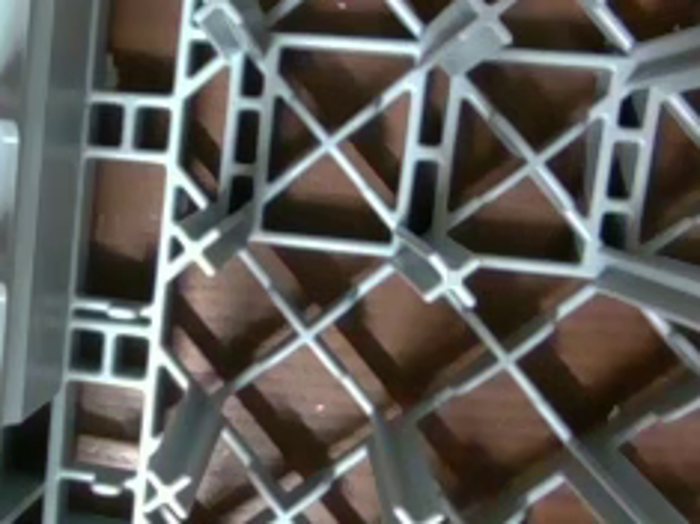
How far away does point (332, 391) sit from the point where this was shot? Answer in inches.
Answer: 11.7 in
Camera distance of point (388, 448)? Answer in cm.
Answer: 25.7 cm
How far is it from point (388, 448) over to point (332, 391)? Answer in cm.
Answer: 4.5 cm
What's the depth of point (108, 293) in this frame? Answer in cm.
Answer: 29.2 cm
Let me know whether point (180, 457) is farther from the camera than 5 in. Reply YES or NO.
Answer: YES
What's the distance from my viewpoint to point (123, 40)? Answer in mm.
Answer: 284 mm
